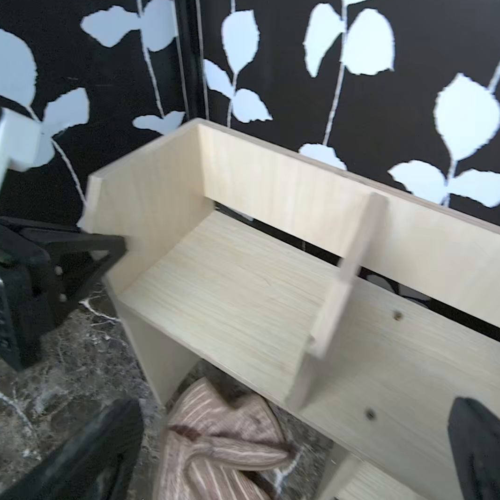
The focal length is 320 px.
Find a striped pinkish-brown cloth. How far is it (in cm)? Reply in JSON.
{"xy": [221, 440], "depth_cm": 43.8}
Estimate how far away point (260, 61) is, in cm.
52.1
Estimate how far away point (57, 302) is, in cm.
20.7
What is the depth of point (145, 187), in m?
0.269
